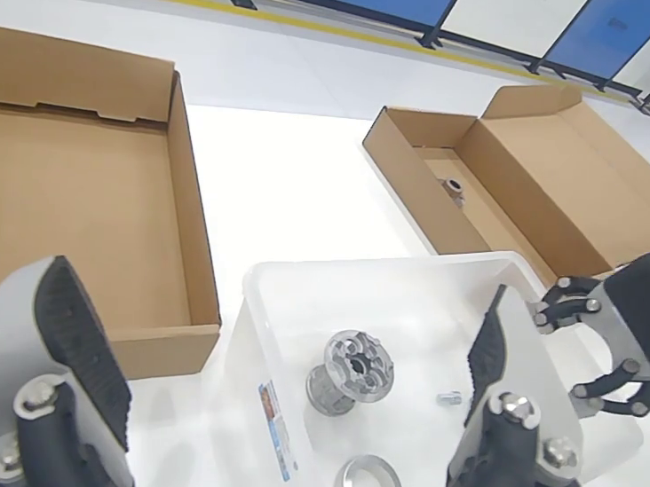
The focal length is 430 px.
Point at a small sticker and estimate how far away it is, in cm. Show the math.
Position in the image: (276, 425)
Opposite edges: (264, 383), (291, 477)
Apparent span = √((291 - 264)² + (477 - 383)²) = 98 px
Real span ≈ 5.9 cm
Depth = focal length × real span / apparent span = 430 × 5.9 / 98 = 25.9 cm
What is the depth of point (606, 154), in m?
0.678
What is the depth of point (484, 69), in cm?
274.3
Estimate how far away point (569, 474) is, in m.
0.079
